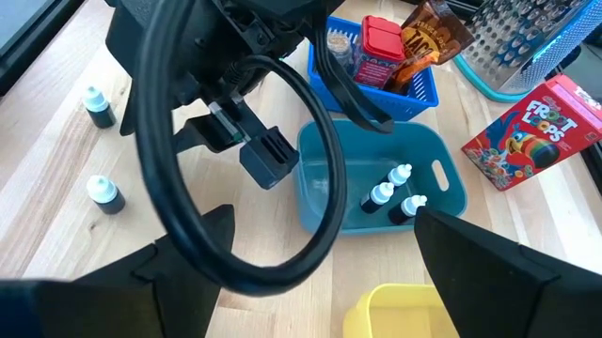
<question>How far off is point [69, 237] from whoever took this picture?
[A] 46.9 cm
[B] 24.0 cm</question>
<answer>B</answer>
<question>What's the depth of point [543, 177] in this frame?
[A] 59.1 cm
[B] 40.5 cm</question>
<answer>B</answer>
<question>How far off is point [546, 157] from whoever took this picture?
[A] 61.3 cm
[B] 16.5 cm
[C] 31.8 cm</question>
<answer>C</answer>
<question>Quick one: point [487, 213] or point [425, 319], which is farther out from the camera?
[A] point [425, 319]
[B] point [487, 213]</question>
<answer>B</answer>
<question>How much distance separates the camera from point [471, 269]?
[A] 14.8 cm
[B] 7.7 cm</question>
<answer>B</answer>
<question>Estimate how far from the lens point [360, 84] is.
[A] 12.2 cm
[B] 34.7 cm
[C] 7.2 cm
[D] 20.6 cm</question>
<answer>B</answer>
